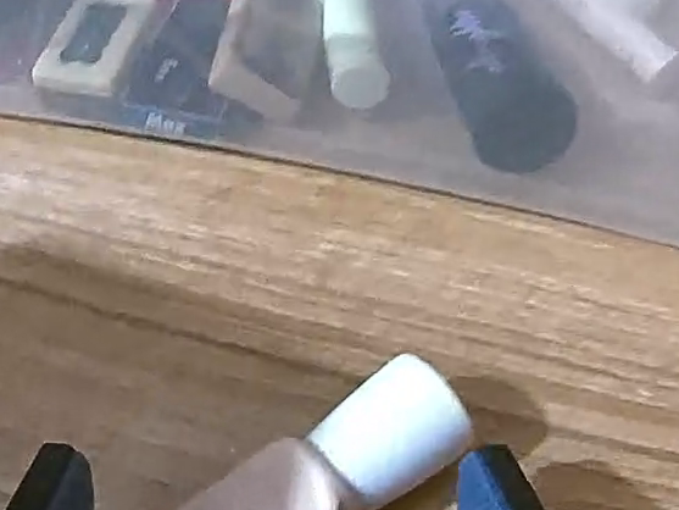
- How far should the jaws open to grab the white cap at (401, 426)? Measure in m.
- 0.023 metres
